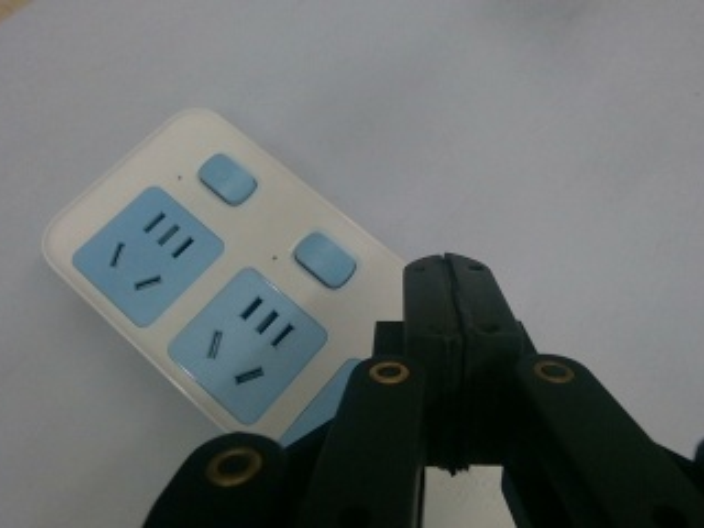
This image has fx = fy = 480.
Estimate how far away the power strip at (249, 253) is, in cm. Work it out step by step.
True span ≈ 7.0 cm
Edges: (152, 362), (309, 187)
Span in pixels = √((309 - 152)² + (362 - 187)²) = 235 px
Depth = focal length × true span / span in pixels = 480 × 7.0 / 235 = 14.3 cm
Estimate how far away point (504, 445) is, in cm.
7.9
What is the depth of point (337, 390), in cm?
13.6
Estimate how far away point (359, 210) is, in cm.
18.5
